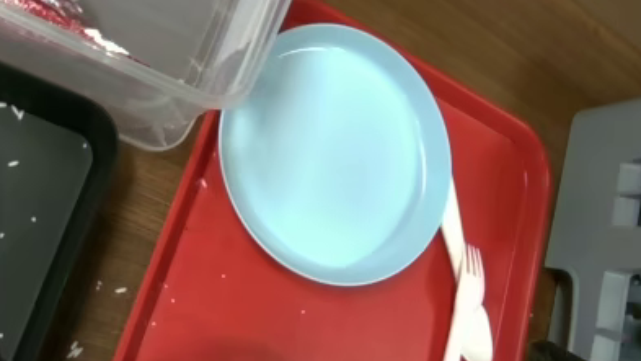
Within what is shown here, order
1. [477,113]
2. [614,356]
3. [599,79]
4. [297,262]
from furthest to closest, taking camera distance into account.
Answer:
[599,79]
[477,113]
[614,356]
[297,262]

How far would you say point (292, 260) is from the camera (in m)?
0.352

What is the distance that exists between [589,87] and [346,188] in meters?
0.309

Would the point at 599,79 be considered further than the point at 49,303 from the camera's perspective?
Yes

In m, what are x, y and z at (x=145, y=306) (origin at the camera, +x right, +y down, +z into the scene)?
(-0.105, 0.075, 0.309)

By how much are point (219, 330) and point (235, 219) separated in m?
0.071

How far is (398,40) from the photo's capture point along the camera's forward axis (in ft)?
1.445

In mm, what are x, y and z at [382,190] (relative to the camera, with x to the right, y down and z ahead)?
(45, 7, 404)

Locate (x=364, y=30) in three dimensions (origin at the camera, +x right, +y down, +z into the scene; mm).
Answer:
(33, -117, 417)

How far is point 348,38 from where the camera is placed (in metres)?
0.399

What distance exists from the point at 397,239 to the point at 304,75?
5.42 inches

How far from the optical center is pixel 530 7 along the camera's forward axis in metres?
0.525

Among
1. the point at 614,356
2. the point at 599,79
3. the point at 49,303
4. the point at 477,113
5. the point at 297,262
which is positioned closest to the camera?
the point at 49,303

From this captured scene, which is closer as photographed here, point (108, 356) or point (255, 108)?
point (108, 356)

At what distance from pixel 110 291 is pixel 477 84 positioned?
0.345 meters

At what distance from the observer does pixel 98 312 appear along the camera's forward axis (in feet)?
0.981

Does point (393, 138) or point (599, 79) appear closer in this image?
point (393, 138)

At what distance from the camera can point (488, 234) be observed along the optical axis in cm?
45.0

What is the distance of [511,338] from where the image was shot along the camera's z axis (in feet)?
1.428

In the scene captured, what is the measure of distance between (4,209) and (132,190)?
0.073 meters

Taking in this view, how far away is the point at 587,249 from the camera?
453mm

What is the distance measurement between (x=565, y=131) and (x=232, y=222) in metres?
0.344

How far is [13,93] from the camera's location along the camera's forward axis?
0.280m
